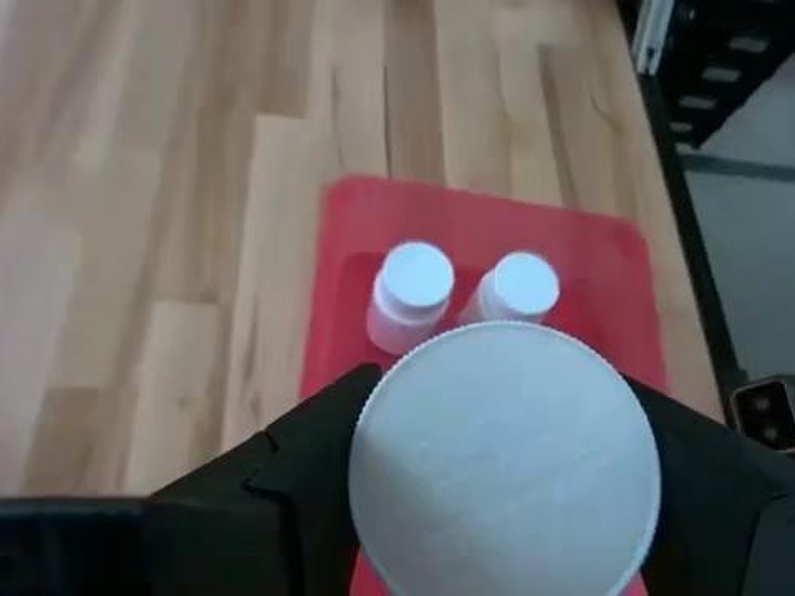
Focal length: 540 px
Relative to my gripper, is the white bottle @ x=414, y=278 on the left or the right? Left
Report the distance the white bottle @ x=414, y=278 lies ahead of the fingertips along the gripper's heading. 160 millimeters
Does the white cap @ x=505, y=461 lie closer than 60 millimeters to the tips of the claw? Yes
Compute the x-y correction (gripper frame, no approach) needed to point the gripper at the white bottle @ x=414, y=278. Left by 26 millimeters, then down by 25 millimeters
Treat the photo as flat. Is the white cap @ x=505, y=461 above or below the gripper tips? Below
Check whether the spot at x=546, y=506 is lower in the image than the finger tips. Yes
